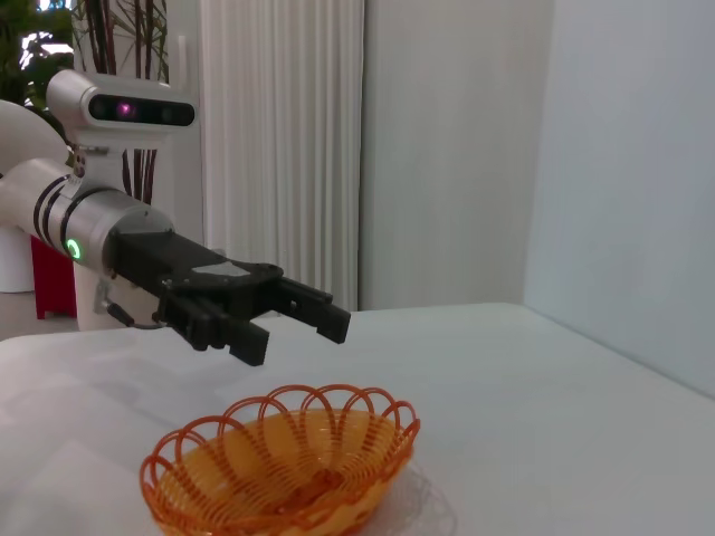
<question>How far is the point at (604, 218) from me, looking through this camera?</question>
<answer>69.6 centimetres.</answer>
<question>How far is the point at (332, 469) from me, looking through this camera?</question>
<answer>39.9 centimetres.</answer>
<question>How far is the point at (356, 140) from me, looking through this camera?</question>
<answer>197.0 centimetres.</answer>
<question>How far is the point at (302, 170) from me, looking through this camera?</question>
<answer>193.6 centimetres.</answer>
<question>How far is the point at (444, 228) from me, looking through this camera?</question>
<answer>146.3 centimetres.</answer>
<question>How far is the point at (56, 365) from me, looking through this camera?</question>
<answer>59.7 centimetres.</answer>
